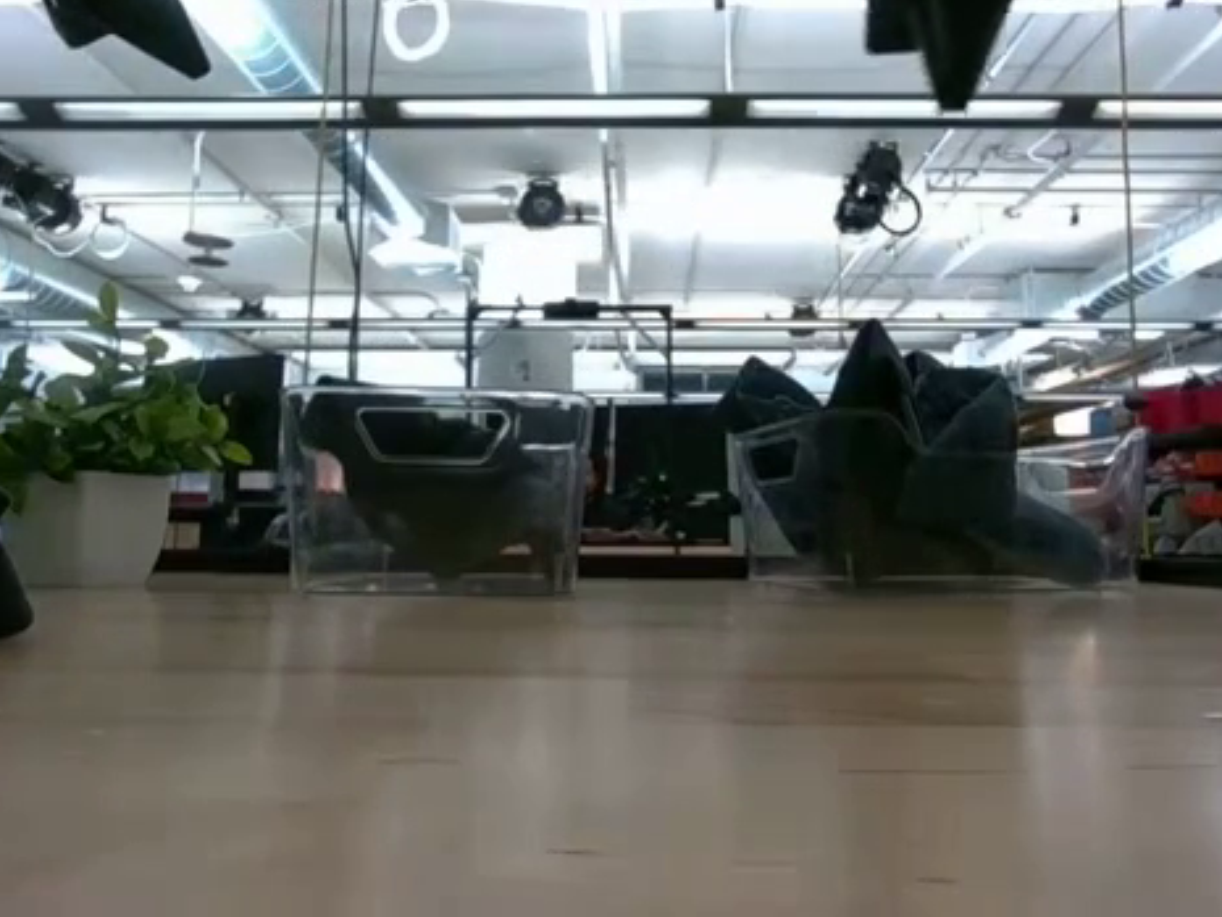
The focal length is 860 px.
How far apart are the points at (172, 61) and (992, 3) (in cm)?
37.6
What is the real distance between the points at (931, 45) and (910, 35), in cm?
9.3
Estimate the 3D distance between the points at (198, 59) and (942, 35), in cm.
34.4
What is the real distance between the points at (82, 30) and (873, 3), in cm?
42.9
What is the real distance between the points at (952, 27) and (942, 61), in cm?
2.8
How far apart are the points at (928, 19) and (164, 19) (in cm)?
34.8
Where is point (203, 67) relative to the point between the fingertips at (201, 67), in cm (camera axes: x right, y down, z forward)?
0.0, -0.1, 0.2
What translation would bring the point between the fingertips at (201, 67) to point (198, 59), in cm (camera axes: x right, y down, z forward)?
0.1, -0.2, -0.5
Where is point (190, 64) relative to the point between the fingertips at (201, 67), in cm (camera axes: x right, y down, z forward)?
-0.2, 0.2, -0.7
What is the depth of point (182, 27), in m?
0.414
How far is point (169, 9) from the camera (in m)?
0.410
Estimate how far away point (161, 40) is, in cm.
41.0
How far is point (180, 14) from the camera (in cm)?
41.2
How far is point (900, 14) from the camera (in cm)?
40.3
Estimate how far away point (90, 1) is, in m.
0.413
